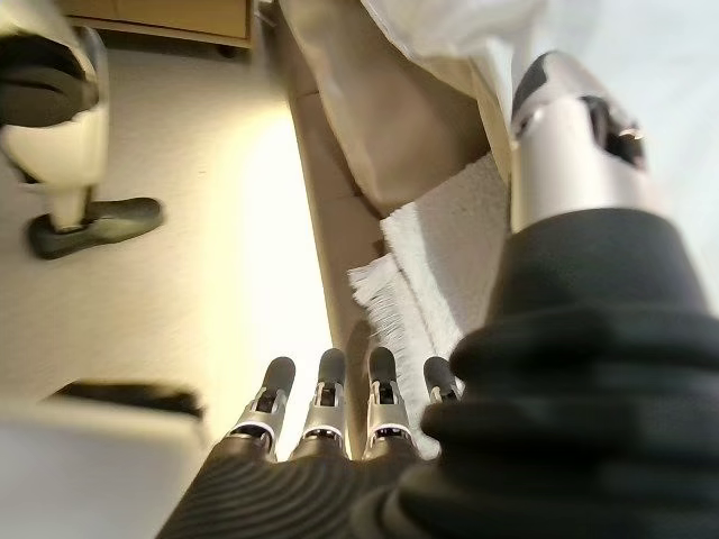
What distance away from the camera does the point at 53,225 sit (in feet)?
1.58

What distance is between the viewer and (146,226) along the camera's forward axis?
1.773ft

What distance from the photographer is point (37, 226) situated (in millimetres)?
484

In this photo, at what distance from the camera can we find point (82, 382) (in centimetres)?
43.1

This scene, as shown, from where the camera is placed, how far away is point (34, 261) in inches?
19.57

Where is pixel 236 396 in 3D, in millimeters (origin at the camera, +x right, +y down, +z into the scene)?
(-162, 164, 454)

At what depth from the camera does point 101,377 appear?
0.44 meters

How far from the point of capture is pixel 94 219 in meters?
0.49

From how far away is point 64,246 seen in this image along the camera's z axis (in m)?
0.49

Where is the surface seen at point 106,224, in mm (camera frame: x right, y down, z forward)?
(-367, -68, 504)
